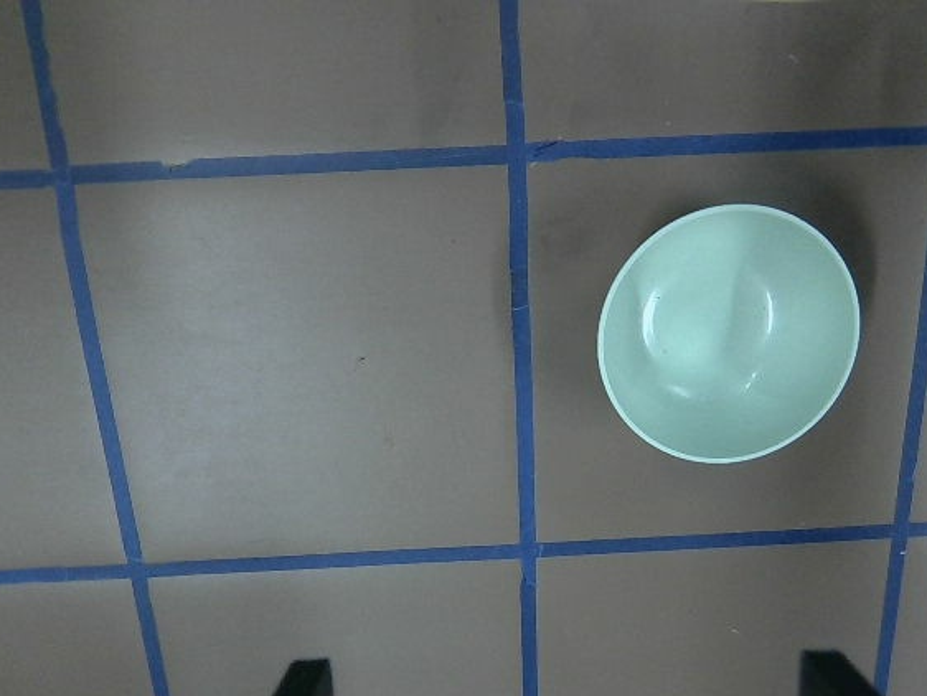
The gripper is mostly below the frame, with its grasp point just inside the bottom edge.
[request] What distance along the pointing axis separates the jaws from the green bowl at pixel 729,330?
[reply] 28.6 centimeters.
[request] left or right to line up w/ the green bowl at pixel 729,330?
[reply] Right.
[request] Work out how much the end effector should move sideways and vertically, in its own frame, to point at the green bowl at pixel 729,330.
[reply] Right 11.5 centimeters; up 6.4 centimeters.
